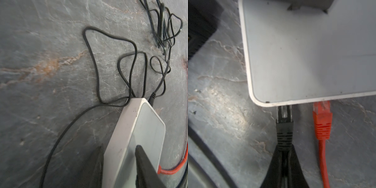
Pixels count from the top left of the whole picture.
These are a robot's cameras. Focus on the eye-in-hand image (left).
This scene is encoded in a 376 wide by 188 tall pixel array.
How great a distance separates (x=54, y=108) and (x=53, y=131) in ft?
0.05

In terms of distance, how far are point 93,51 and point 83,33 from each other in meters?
0.02

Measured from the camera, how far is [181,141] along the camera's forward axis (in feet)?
0.71

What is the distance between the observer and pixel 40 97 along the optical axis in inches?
3.15

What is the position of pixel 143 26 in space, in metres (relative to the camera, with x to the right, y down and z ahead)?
(0.075, -0.096, 0.148)

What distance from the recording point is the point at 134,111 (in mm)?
100

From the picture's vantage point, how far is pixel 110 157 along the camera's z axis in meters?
0.09

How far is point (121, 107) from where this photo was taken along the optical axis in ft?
0.39

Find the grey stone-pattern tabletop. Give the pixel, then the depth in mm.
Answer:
(30,65), 78 mm

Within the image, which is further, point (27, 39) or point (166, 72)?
point (166, 72)

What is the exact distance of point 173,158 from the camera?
0.611 ft

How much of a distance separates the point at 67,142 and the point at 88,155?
0.077 ft

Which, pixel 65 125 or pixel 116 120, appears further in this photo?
pixel 116 120

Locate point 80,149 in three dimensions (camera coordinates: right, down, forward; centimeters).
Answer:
(-1.0, 4.2, 9.2)

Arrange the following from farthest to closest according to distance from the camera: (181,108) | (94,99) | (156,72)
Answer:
(181,108), (156,72), (94,99)

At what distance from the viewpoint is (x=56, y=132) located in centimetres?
8.4

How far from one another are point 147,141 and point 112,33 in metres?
0.12

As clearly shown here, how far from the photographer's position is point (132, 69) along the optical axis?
5.13 inches

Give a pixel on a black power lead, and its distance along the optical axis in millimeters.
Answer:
[152,97], 149 millimeters
